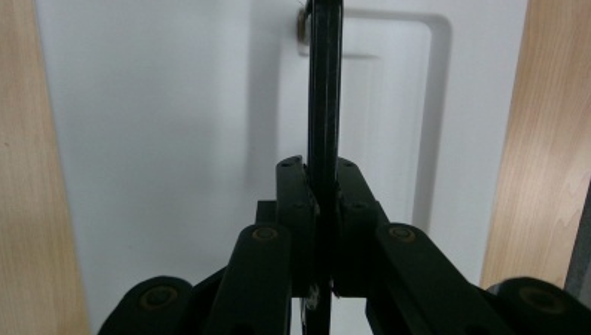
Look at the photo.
The surface at (527, 66) vs the surface at (283, 228), which is nearer the lens?
Answer: the surface at (283, 228)
Compare the depth of the surface at (20, 8) and the surface at (566, 222); which is closer to the camera?
Answer: the surface at (20, 8)
Of the surface at (11, 134) and the surface at (539, 154), is the latter farther from the camera? (yes/no)
Answer: yes
How far is the surface at (283, 228) from the surface at (566, 222), in inches?
Answer: ~15.8 in
Please give distance of the surface at (539, 154) from the surface at (523, 136). In inches, please.
Answer: ~1.1 in
camera to the surface at (523, 136) distance pls
In inches, please.
Answer: ~12.3 in
